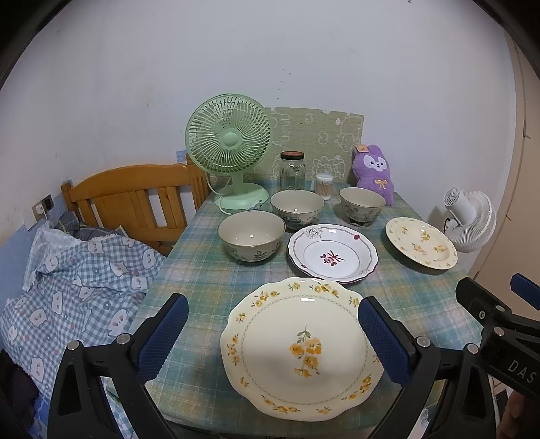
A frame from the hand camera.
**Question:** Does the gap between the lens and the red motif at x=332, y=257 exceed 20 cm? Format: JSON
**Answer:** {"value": true}

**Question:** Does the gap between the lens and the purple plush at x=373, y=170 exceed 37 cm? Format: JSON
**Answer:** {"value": true}

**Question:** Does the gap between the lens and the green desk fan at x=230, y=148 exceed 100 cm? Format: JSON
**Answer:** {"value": false}

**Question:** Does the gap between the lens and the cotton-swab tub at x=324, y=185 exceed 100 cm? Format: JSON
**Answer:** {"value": false}

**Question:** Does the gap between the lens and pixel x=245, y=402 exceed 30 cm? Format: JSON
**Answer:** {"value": false}

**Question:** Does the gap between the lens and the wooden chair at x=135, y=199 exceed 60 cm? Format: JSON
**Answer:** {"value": true}

